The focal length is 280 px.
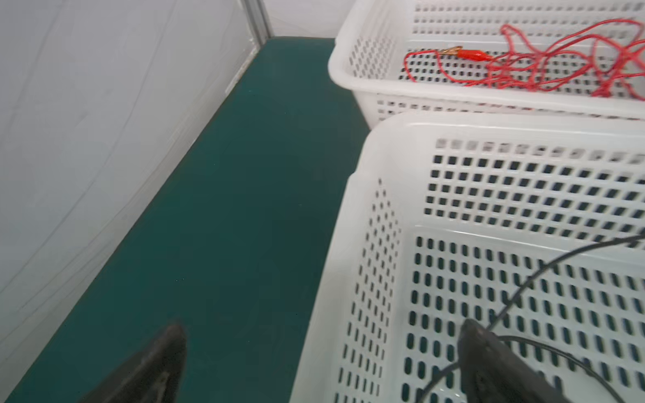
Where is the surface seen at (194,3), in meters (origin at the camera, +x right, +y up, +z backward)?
(-0.185, 0.269, -0.379)

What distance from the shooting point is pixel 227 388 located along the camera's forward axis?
0.760ft

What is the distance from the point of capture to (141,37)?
1.060 feet

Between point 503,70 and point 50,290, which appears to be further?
point 503,70

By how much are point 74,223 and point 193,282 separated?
152 millimetres

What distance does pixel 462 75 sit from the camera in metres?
0.362

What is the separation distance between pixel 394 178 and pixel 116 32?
0.341 meters

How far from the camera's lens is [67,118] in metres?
0.275

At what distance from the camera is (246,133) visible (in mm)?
388

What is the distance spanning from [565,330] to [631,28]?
0.357 meters

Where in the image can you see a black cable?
[560, 259]

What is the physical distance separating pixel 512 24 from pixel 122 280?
0.559 m

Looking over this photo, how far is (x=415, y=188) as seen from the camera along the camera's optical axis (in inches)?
9.27

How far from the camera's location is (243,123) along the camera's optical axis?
40.0 cm

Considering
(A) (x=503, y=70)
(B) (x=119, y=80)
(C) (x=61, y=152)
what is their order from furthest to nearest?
(A) (x=503, y=70), (B) (x=119, y=80), (C) (x=61, y=152)

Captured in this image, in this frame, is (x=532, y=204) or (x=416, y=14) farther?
(x=416, y=14)

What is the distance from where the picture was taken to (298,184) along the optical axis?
32.6 cm

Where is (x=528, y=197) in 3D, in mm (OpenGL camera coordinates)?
(160, 4, -217)
